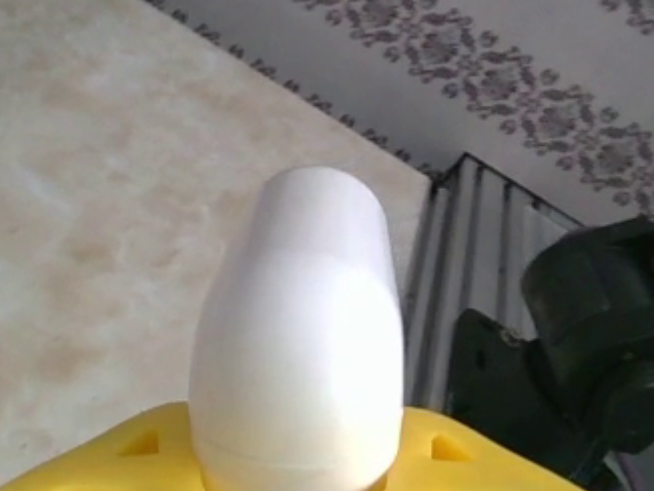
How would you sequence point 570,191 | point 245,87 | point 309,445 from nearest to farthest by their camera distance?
point 309,445
point 245,87
point 570,191

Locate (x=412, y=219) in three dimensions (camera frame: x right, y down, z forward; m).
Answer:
(0.062, -0.020, 0.587)

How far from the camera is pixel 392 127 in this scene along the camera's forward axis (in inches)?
27.86

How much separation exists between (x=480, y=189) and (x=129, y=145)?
12.61 inches

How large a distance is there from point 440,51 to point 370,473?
62.1cm

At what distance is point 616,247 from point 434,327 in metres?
0.16

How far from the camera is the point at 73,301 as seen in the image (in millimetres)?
379

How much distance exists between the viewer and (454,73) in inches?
26.31

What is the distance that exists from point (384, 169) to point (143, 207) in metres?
0.23

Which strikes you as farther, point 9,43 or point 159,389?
point 9,43

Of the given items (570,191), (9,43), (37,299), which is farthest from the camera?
(570,191)

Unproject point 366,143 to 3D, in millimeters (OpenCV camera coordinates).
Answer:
(31, -83, 632)

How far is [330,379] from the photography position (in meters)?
0.07

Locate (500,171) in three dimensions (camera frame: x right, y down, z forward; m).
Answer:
(0.155, -0.067, 0.710)

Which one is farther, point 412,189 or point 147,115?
point 412,189

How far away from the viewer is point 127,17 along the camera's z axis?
583mm

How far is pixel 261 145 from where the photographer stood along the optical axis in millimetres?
554

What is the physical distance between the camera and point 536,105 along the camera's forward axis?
669 millimetres

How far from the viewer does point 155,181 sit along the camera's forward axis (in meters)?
0.47

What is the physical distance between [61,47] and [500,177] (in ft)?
1.30

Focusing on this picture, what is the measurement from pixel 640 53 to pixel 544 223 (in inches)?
6.32

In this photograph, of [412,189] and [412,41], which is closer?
[412,189]

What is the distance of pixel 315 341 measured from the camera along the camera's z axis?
75 mm
